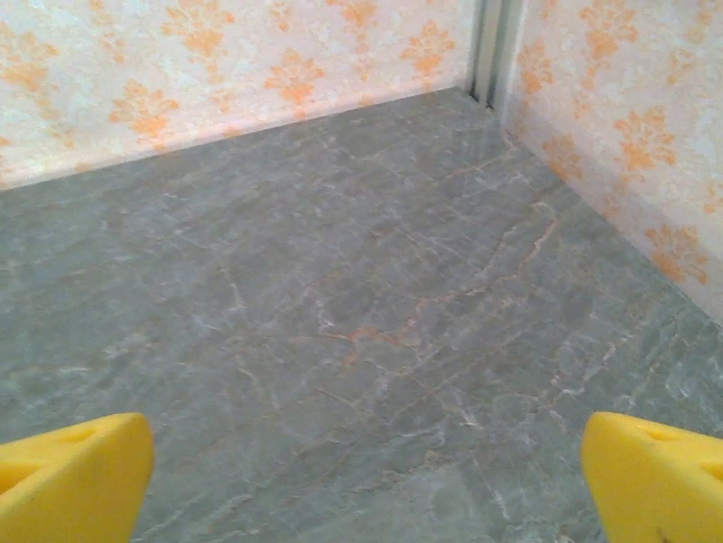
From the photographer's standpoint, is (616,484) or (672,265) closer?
(616,484)

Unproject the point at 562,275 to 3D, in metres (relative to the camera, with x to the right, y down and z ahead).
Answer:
(0.132, 0.005, 0.296)

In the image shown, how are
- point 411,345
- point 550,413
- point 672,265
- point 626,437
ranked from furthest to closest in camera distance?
point 672,265 > point 411,345 > point 550,413 > point 626,437

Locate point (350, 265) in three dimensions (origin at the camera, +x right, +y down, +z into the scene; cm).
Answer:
(-1.1, -0.2, 31.1)

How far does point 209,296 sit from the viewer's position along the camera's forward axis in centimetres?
29.8

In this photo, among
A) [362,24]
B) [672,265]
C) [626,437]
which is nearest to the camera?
[626,437]

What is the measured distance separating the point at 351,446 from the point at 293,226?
0.571 ft

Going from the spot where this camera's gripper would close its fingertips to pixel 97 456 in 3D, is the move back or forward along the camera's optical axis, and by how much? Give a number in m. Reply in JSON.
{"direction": "back", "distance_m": 0.018}

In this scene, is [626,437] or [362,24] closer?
[626,437]

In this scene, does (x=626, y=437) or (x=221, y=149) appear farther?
(x=221, y=149)

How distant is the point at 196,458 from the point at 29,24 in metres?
0.35

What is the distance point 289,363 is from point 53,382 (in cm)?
14.1

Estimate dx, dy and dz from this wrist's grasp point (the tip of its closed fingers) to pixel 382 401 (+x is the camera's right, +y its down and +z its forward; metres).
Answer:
(0.009, 0.038, 0.150)

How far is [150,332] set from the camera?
28.1 centimetres

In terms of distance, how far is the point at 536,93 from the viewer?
1.445 ft

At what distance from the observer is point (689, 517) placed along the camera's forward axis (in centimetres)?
6.5

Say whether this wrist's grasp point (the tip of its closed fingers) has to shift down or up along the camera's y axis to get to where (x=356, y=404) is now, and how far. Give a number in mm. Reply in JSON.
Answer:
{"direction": "down", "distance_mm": 40}

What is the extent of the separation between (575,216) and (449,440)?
0.20 metres

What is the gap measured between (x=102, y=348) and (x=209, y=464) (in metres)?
0.11

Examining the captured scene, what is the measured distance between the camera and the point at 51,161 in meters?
0.40

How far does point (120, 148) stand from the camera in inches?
16.42

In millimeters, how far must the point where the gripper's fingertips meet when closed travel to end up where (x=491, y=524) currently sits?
147

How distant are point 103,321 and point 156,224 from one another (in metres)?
0.09

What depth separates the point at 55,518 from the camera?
6.6 centimetres

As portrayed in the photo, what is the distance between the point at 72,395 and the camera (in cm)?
25.4

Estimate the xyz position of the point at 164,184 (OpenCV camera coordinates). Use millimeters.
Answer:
(-177, -73, 385)

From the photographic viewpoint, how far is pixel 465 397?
0.24 meters
